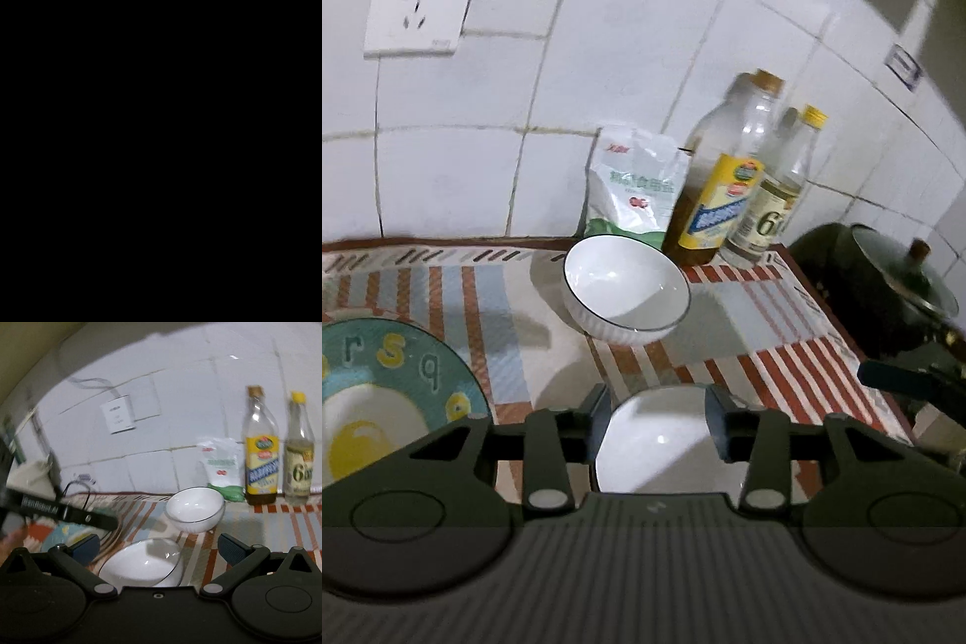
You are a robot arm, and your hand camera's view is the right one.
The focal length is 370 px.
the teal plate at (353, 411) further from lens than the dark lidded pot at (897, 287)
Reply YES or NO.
NO
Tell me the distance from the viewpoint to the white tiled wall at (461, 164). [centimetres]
31.6 cm
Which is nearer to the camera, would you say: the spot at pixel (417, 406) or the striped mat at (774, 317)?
The spot at pixel (417, 406)
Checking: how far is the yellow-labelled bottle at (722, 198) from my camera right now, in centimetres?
40.2 cm
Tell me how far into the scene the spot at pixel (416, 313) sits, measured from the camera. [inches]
11.5 in
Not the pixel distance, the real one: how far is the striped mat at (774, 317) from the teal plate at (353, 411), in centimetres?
48.0 cm
